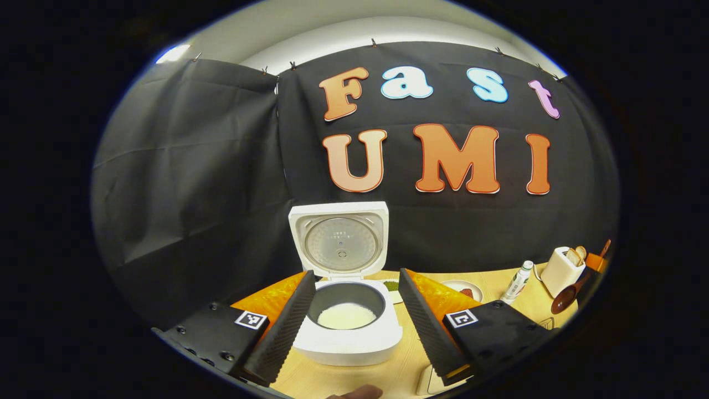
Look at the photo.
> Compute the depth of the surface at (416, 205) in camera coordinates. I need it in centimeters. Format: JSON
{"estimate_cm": 71.2}
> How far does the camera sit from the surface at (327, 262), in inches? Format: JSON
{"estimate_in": 18.8}
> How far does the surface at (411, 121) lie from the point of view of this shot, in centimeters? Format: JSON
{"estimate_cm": 63.3}
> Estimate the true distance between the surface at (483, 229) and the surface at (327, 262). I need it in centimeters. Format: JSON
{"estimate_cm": 64.0}
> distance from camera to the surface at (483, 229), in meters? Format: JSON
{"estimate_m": 0.601}
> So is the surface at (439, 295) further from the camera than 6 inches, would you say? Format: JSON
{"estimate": false}
